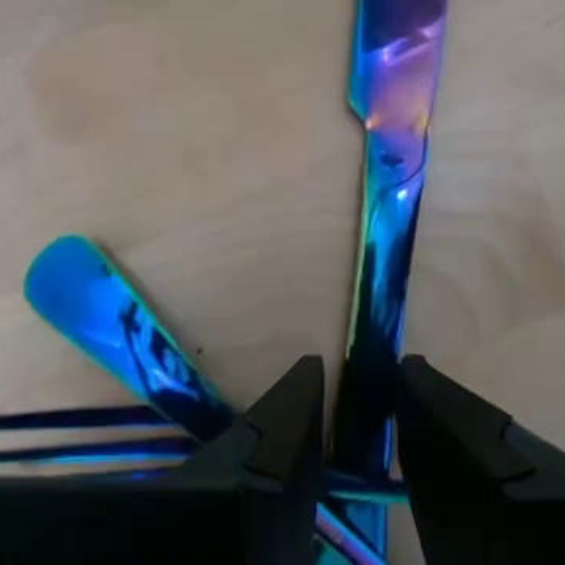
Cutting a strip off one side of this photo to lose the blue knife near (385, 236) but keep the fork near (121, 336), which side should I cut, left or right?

Right

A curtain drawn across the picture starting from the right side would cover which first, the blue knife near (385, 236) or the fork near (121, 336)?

The blue knife

